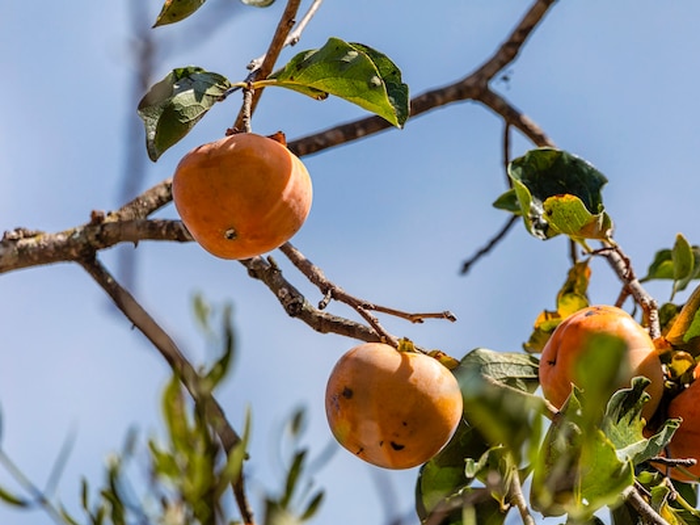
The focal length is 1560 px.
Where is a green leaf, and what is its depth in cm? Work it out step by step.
Location: (349, 78)
Edges: (287, 63), (409, 95)
Size in pixels = sqrt((409 - 287)^2 + (95 - 63)^2) = 126 px
Real size: about 6.7 cm
Distance = focal length * real size / size in pixels = 1560 * 6.7 / 126 = 83.0 cm
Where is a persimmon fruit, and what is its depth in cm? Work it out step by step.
Location: (241, 194)
Edges: (172, 193), (312, 194)
Size in pixels = sqrt((312 - 172)^2 + (194 - 193)^2) = 140 px
Real size: about 7.1 cm
Distance = focal length * real size / size in pixels = 1560 * 7.1 / 140 = 79.1 cm
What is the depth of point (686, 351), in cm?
87.0
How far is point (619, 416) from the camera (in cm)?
75.7
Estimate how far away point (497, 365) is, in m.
0.893
